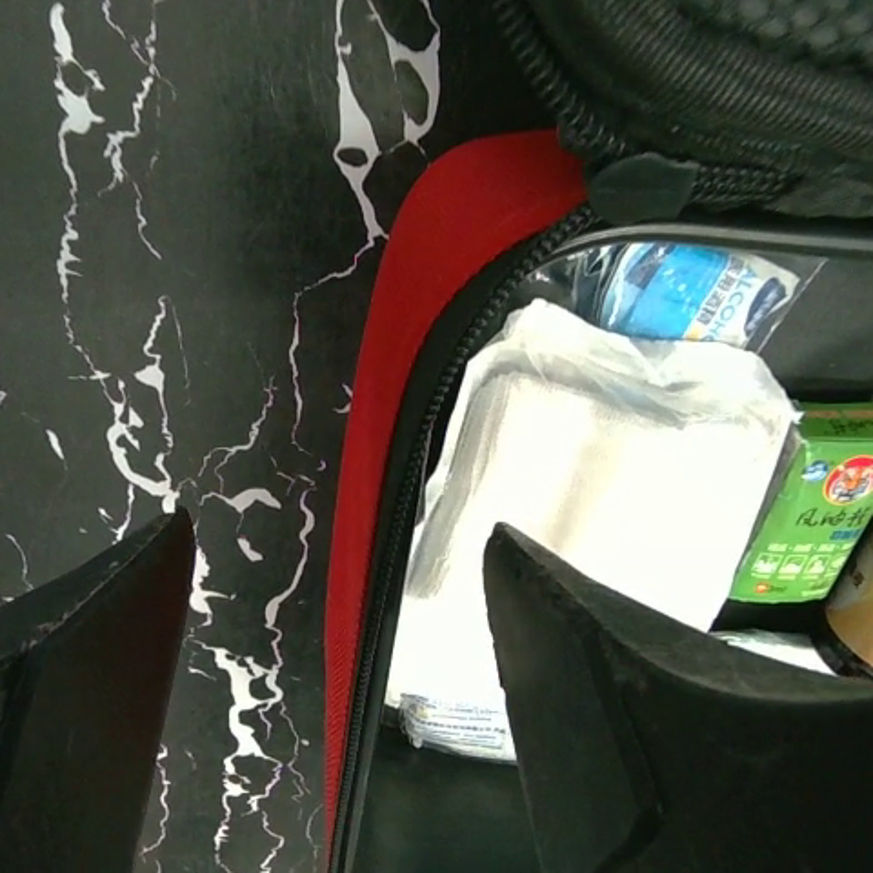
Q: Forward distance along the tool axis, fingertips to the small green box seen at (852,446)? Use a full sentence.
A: Moving straight along its axis, the tool tip reaches the level of the small green box after 1.3 in.
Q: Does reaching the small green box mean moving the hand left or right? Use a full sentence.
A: In this image, the small green box sits on the gripper's right.
